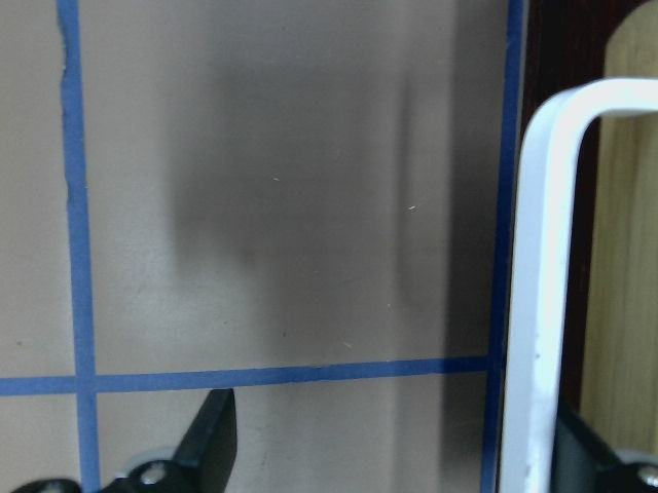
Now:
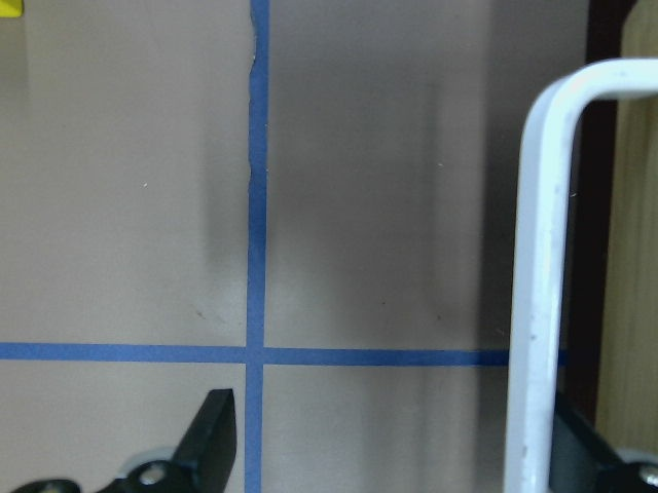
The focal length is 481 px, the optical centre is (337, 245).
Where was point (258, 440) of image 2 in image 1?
[96, 473]
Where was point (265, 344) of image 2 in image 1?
[97, 372]
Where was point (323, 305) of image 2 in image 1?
[159, 327]
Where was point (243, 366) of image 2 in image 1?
[72, 396]
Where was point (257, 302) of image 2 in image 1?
[85, 327]
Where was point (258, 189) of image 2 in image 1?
[78, 207]
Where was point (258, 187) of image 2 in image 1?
[78, 205]
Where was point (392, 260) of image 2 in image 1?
[231, 277]
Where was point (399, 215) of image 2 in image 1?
[235, 230]
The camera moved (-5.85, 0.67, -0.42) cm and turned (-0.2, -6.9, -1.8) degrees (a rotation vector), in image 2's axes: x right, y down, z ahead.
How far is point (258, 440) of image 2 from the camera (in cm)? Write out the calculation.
Same point in image 1: (96, 473)
Lens distortion: small
With the camera's turn undone = (96, 473) rotated by (0.2, 6.9, 1.8) degrees = (158, 453)
Shift in x = 158 − 258 = -100 px
Pixels from centre = 158 − 337 = -179 px
Depth = (focal length × move right − pixels from centre × move ahead) / shift = (481 × (-5.85) − (-179) × (-0.42)) / (-100) = (-2813.85 − 75.18) / (-100) = -2889.03 / (-100) = 28.9 cm
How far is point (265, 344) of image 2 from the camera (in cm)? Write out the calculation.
Same point in image 1: (97, 372)
Lens distortion: small
With the camera's turn undone = (97, 372) rotated by (0.2, 6.9, 1.8) degrees = (162, 358)
Shift in x = 162 − 265 = -103 px
Pixels from centre = 162 − 337 = -175 px
Depth = (focal length × move right − pixels from centre × move ahead) / shift = (481 × (-5.85) − (-175) × (-0.42)) / (-103) = (-2813.85 − 73.5) / (-103) = -2887.35 / (-103) = 28.0 cm
